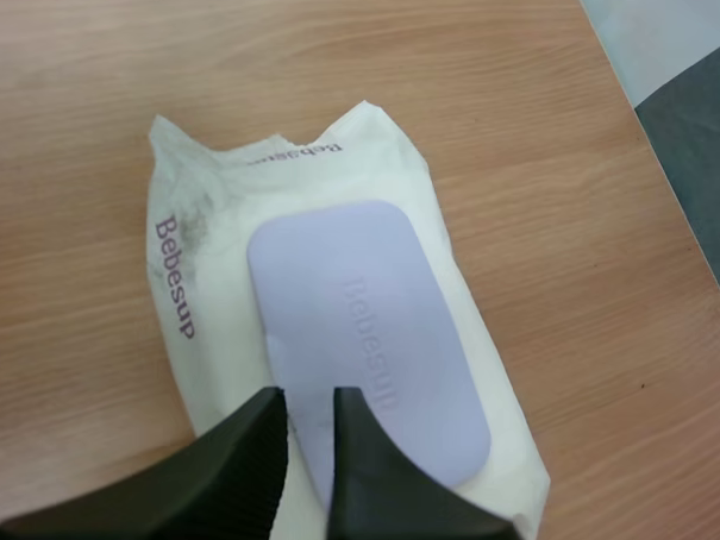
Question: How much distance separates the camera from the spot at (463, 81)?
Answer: About 0.307m

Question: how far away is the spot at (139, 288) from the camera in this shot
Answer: About 0.206m

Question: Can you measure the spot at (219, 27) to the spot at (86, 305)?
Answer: About 0.172m

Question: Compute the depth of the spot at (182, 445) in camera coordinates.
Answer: About 0.190m

